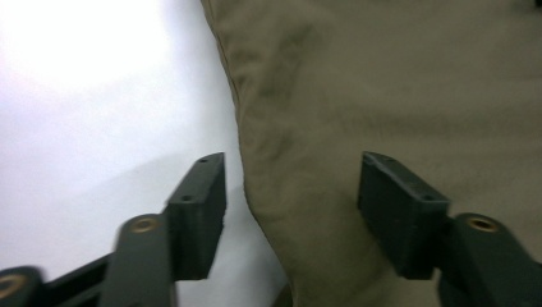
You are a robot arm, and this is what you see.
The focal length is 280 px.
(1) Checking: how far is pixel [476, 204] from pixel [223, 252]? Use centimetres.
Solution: 12.1
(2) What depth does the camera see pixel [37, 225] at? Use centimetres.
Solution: 11.3
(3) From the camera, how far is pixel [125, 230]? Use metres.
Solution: 0.060
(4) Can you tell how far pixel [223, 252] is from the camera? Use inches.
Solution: 4.8
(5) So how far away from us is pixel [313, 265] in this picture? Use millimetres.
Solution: 96
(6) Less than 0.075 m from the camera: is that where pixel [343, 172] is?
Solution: Nope.
